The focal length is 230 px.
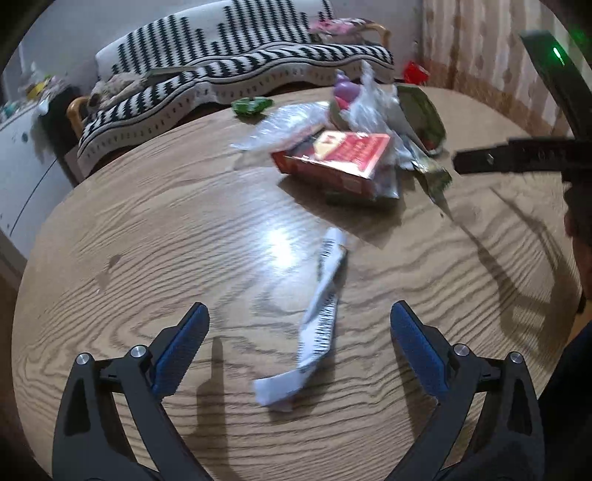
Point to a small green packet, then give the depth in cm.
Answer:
[251, 105], 28.6 cm

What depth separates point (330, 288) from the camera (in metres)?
0.124

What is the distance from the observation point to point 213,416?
9.0 cm

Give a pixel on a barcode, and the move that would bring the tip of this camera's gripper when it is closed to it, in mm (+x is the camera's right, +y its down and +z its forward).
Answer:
(320, 326), offset (12, 9, -21)

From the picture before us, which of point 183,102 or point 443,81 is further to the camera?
point 443,81

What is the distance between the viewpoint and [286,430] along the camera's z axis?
0.086m

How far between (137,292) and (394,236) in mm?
200

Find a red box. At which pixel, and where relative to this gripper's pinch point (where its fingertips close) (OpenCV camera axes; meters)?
(335, 157), offset (0.028, -0.095, 0.027)

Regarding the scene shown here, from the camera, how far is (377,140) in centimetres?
15.5

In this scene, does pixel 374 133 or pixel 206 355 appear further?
pixel 374 133

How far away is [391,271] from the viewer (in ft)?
0.452

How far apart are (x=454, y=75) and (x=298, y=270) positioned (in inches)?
94.48

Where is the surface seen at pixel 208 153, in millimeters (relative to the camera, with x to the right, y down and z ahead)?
(-109, -107, 253)

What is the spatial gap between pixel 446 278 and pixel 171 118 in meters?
0.968

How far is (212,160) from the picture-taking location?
0.239 m

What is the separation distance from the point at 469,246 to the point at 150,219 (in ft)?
0.937

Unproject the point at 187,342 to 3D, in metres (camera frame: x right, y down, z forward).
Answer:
(-0.048, 0.045, 0.085)

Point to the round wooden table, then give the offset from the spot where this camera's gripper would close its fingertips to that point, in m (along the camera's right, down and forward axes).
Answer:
[147, 241], offset (-0.133, -0.034, 0.042)

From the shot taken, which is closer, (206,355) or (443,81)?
(206,355)

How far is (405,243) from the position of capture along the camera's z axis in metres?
0.150

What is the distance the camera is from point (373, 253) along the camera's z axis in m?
0.148
